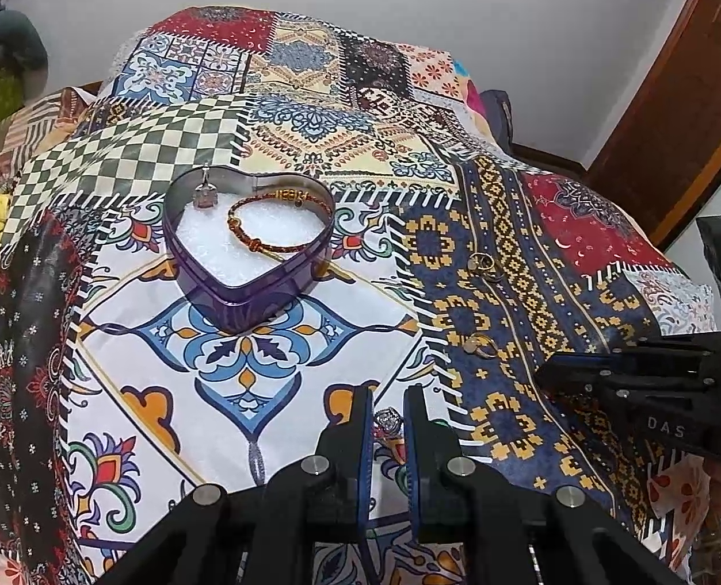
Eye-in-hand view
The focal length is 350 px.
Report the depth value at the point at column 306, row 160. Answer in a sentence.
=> I'd say 243 millimetres.
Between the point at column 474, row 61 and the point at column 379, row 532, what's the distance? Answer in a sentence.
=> I get 1717 millimetres.
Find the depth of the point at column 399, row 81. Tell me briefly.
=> Approximately 591 millimetres.
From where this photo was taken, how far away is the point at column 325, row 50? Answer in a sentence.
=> The camera is 556 millimetres from the point at column 325, row 50.
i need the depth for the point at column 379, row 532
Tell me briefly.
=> Maybe 112 millimetres.
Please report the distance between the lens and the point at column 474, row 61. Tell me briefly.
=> About 1292 millimetres from the camera.
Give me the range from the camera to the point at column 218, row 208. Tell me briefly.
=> Maybe 190 millimetres.
